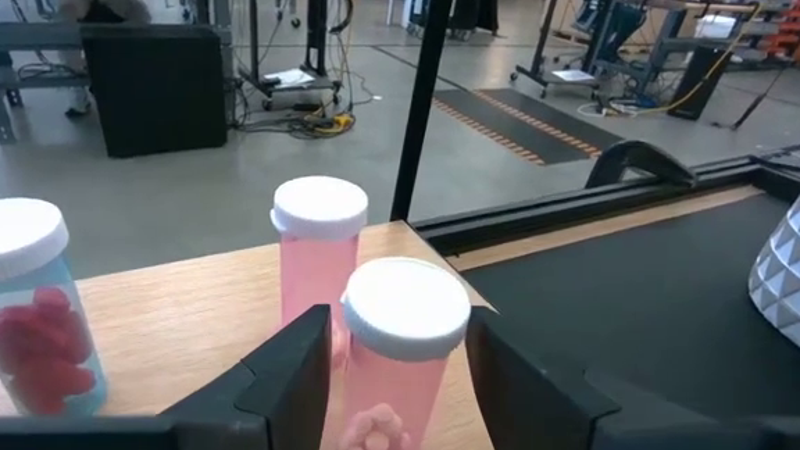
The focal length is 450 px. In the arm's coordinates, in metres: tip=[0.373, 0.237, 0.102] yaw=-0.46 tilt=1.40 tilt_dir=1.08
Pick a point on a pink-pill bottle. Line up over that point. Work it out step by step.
Pink-pill bottle: at (390, 374)
Where the gripper would land: (401, 324)
Error right in the picture: about -0.004 m
Error up in the picture: about -0.019 m
Picture right, in the arm's axes = (cos(yaw), sin(yaw)) = (cos(-0.46), sin(-0.46)) = (0.896, -0.444)
Picture up, in the arm's axes = (-sin(yaw), cos(yaw)) = (0.444, 0.896)
Move = error right * picture right + error up * picture up = -0.004 * (0.896, -0.444) + (-0.019) * (0.444, 0.896) = (-0.012, -0.015) m
Target = tip + move = (0.373, 0.237) + (-0.012, -0.015) = (0.361, 0.222) m
Distance to move = sqrt((-0.012)^2 + (-0.015)^2) = 0.019 m
Lined up before moving (within 0.02 m)? 0.019 < 0.02, so yes
